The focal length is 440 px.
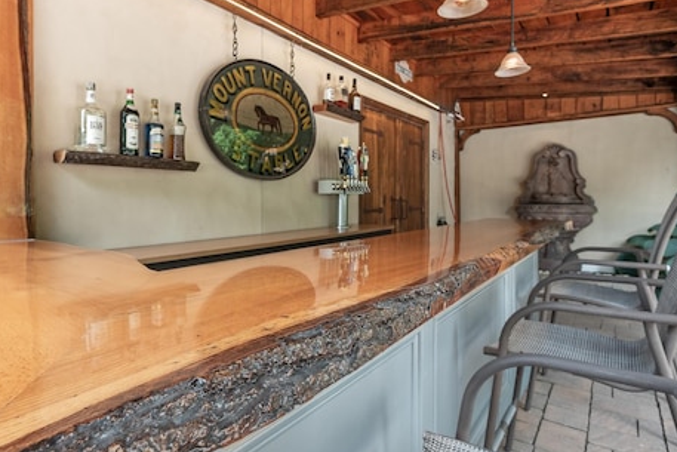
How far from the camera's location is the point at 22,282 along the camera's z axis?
0.73 meters

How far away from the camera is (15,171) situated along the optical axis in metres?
1.47

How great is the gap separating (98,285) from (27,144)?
1174mm

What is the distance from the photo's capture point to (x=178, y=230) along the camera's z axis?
222 cm

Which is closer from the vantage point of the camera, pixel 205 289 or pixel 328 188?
pixel 205 289

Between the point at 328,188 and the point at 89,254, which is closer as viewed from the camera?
the point at 89,254

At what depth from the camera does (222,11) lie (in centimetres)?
244

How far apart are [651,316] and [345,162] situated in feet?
7.25

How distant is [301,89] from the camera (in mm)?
3064

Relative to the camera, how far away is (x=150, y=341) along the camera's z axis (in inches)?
16.7

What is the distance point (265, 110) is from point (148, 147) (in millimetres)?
929

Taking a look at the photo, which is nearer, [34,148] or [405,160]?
[34,148]

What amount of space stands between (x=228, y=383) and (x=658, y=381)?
86 centimetres

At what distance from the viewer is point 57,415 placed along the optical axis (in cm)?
27

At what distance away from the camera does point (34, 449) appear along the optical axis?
9.4 inches

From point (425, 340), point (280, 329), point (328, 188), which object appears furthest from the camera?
point (328, 188)

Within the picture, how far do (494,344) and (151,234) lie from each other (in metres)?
1.66

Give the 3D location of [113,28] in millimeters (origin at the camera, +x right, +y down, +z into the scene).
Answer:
(-1011, -885, 1877)

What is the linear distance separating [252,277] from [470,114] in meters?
6.01

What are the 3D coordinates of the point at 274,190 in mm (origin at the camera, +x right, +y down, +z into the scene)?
(-426, -235, 2887)

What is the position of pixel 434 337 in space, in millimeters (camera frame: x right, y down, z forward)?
(292, 343, 1431)

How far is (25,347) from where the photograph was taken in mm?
407

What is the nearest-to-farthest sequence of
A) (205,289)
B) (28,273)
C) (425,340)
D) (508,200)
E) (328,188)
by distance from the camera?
(205,289) → (28,273) → (425,340) → (328,188) → (508,200)
